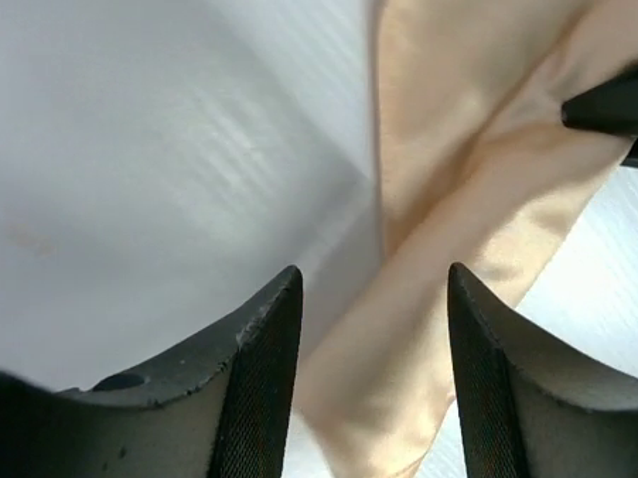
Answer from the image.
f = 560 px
Operator: Which lies at the greater depth: the point at (143,147) or the point at (553,0)?
a) the point at (143,147)
b) the point at (553,0)
Robot: b
Operator: Which lies at the greater depth: the point at (198,467) or the point at (190,303)?
a) the point at (190,303)
b) the point at (198,467)
Robot: a
Operator: Which lies at the greater depth: the point at (379,429) or the point at (444,123)?
a) the point at (379,429)
b) the point at (444,123)
Robot: b
